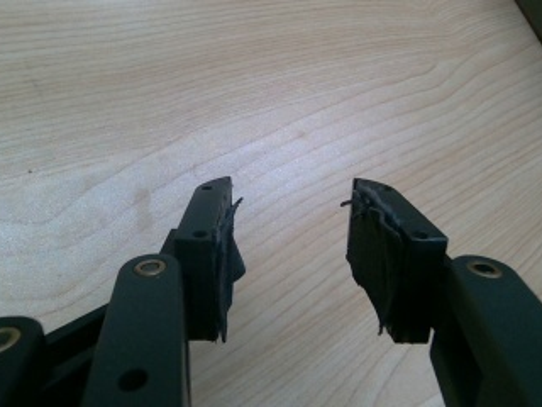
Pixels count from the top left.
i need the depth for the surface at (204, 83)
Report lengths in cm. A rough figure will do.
approx. 16 centimeters
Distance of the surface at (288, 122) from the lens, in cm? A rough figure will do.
approx. 17 centimeters
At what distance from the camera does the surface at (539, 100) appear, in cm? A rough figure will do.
approx. 25 centimeters
